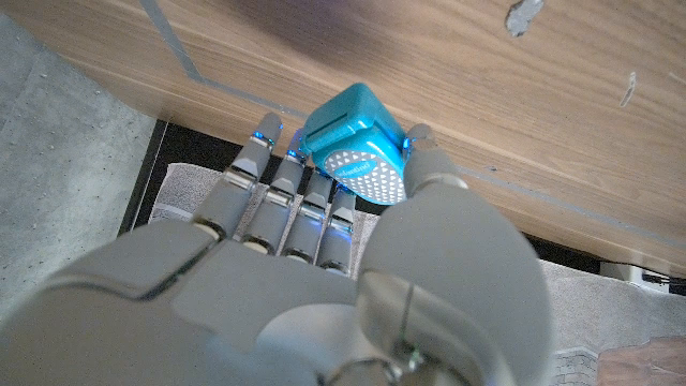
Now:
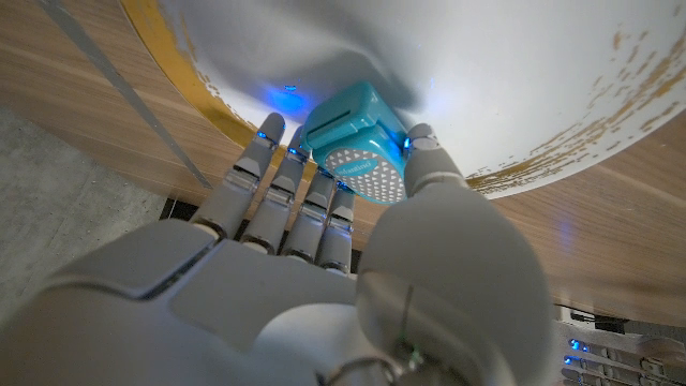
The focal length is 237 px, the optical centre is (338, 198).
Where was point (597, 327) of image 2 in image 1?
[671, 291]
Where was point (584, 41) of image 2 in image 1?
out of view
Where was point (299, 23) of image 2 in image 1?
out of view
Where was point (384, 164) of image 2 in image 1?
moved
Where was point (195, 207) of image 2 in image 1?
[191, 132]
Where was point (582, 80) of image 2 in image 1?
out of view
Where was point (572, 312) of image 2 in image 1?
[644, 272]
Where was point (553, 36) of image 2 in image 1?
out of view
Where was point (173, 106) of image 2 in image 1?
out of view
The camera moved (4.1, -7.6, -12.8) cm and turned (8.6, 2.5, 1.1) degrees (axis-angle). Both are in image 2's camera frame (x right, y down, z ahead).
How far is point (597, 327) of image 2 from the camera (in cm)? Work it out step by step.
Same point in image 1: (671, 291)
Lens distortion: small, but non-square pixels can throw off triangulation
Estimated depth ≈ 78.6 cm
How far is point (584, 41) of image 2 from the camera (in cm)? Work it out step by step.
Same point in image 1: out of view, so can't triangulate
Estimated depth ≈ 9.5 cm
